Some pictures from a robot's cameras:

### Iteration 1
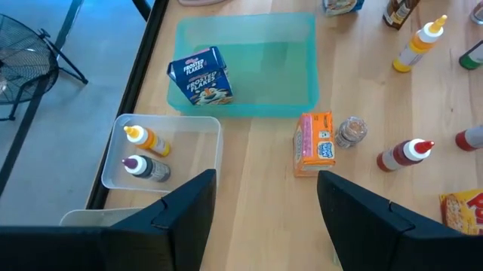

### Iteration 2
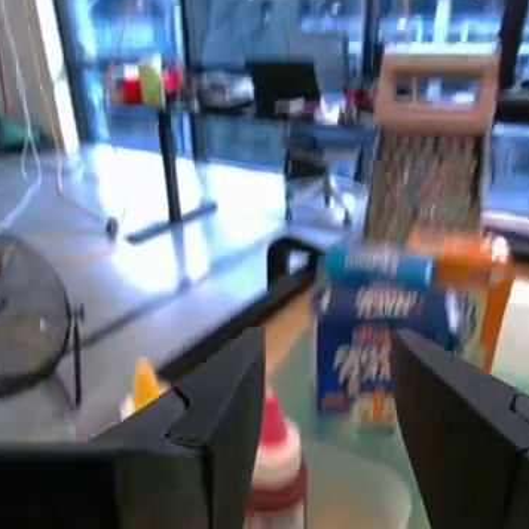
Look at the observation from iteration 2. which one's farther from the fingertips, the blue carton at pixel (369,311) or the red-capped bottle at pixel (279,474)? the blue carton
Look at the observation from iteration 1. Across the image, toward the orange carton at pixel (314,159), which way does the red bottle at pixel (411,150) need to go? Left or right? left
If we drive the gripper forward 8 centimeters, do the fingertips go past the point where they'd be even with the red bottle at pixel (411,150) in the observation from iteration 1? nope
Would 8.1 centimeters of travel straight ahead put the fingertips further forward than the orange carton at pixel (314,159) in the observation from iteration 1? nope
